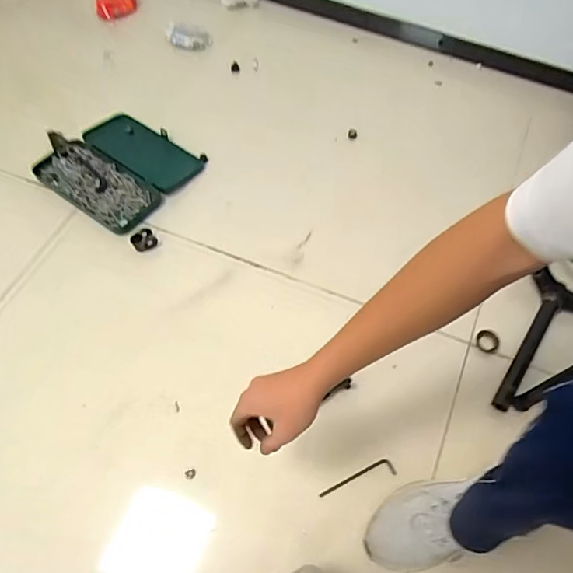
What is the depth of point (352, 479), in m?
0.70
